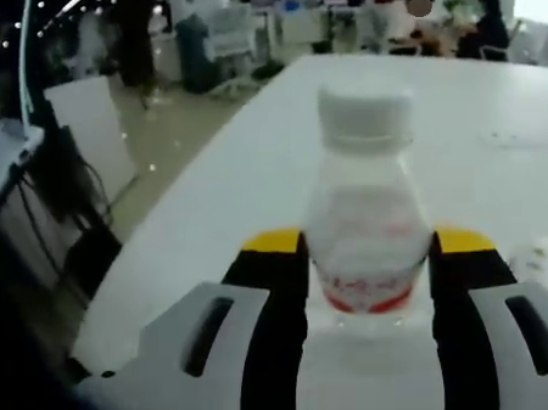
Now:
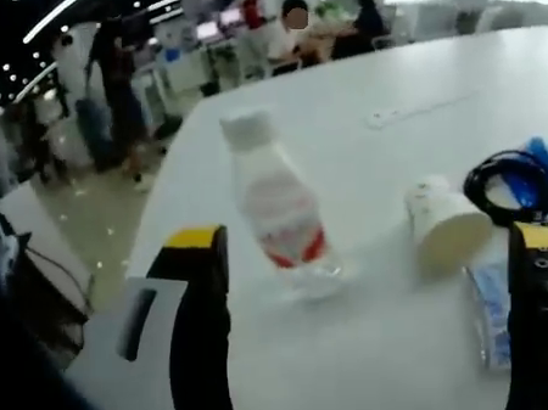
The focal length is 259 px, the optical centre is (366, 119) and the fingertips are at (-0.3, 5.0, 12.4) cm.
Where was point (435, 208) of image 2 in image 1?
[547, 286]
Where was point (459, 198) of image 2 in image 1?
out of view
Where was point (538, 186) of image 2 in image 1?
out of view
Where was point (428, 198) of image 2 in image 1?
[543, 272]
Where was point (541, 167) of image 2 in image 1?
out of view
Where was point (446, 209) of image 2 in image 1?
out of view
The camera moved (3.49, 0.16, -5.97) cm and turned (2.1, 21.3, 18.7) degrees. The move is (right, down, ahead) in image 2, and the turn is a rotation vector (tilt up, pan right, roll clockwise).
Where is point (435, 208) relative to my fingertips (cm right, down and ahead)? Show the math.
In image 1: (547, 286)
Lens distortion: too large to triangulate
Estimated depth ≈ 19.4 cm
Right of the camera ≈ 5.5 cm
Down from the camera ≈ 7.1 cm
Offset = (right, down, depth) − fingertips = (5.5, 7.1, 19.4) − (-0.3, 5.0, 12.4) = (5.8, 2.1, 7.0) cm
Would closing now pinch that exact spot? no
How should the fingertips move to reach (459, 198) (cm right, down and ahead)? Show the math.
In image 1: out of view, so can't triangulate
Estimated depth ≈ 20.0 cm
Right of the camera ≈ 7.8 cm
Down from the camera ≈ 6.6 cm
Offset = (right, down, depth) − fingertips = (7.8, 6.6, 20.0) − (-0.3, 5.0, 12.4) = (8.1, 1.6, 7.6) cm
Would closing now pinch that exact spot? no
